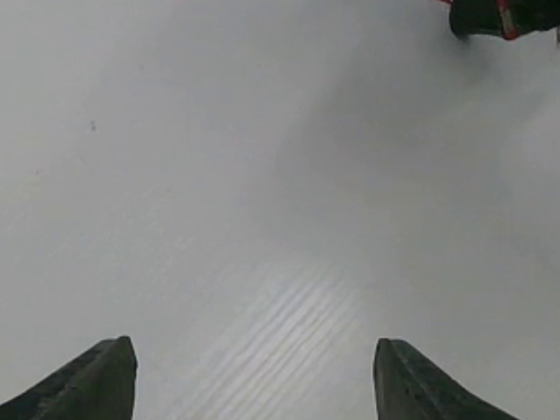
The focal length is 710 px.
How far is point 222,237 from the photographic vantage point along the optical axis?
33.8cm

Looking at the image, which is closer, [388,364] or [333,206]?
[388,364]

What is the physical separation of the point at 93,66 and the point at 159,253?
0.111 metres

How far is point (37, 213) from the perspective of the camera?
328 mm

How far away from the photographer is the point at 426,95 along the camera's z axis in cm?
40.1

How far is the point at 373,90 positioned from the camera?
0.396 metres

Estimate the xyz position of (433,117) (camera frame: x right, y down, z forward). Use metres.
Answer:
(0.084, -0.050, 0.394)

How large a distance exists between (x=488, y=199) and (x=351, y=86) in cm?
9.5

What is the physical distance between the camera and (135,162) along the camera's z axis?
0.349 meters

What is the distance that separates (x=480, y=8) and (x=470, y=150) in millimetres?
74

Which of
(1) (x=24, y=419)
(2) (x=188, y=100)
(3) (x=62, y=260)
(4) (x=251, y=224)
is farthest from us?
(2) (x=188, y=100)

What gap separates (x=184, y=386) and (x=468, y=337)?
13.6cm

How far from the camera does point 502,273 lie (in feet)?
1.164

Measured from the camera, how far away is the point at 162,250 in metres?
0.330

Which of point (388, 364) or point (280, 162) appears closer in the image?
point (388, 364)

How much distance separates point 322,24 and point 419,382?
32.7 cm

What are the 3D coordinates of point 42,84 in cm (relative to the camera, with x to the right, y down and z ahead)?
(-11.8, -6.2, 36.1)

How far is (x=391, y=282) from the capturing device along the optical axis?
0.342 m

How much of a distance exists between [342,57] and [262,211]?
0.361 feet

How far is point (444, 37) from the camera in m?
0.424

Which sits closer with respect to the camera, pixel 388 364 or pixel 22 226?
pixel 388 364

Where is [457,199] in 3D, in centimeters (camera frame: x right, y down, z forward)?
(9.2, -0.5, 37.2)

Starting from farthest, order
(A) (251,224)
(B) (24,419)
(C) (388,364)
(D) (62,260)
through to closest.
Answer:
(A) (251,224) > (D) (62,260) > (C) (388,364) > (B) (24,419)
